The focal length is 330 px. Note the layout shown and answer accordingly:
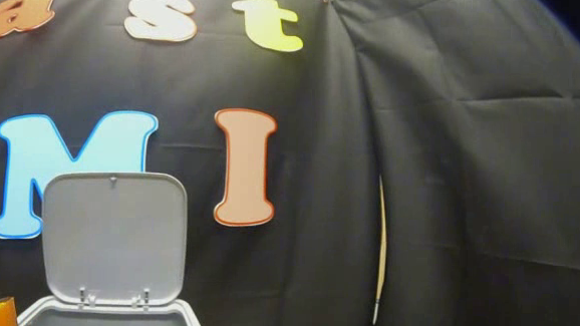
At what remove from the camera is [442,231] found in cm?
65.2

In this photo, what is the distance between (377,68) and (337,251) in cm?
57.1

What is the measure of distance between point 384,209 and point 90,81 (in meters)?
0.75

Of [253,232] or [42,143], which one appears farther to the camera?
[253,232]

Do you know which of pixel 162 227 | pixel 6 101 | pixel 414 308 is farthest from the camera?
pixel 414 308

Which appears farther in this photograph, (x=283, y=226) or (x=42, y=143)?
(x=283, y=226)

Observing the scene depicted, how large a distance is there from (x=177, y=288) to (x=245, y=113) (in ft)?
1.61

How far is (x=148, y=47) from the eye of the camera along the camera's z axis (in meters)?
0.68

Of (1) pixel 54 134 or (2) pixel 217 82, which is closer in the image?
(1) pixel 54 134

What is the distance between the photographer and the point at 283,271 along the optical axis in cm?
72.3

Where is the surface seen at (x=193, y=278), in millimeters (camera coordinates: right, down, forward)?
(-199, 275, 605)

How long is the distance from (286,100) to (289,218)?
0.33 m

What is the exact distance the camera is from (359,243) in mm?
745

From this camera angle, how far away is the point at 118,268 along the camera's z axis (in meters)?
0.33

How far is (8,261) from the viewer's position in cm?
40.3

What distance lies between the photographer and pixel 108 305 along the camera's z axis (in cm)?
31.6

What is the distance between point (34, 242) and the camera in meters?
0.44

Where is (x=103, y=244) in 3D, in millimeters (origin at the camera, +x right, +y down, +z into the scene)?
(-226, 107, 328)

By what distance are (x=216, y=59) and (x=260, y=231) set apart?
1.584 feet

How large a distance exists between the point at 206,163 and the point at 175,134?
0.10 m

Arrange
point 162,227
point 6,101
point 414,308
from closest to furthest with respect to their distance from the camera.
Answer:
1. point 162,227
2. point 6,101
3. point 414,308

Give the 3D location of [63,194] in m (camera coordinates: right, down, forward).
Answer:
(-0.266, 0.029, 0.310)

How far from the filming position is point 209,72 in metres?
0.73
